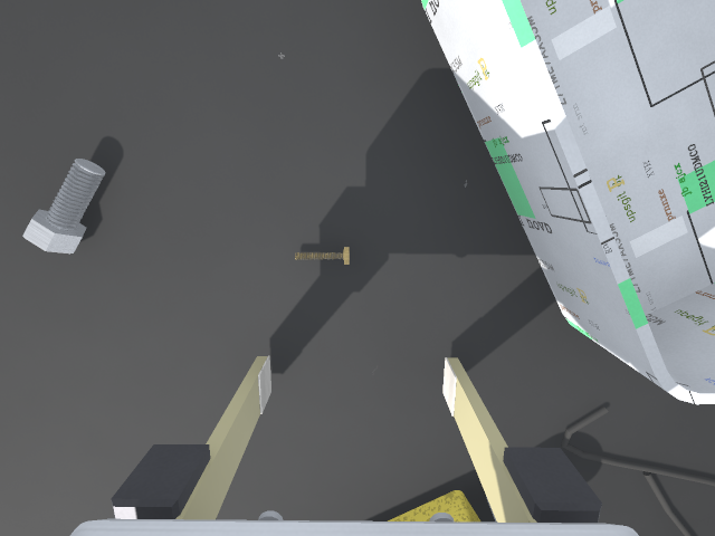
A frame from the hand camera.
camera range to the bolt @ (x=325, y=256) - 14.2 centimeters
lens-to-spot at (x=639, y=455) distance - 16.9 centimeters
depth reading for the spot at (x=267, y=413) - 16.5 centimeters
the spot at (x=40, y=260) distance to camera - 14.8 centimeters
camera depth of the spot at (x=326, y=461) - 17.1 centimeters
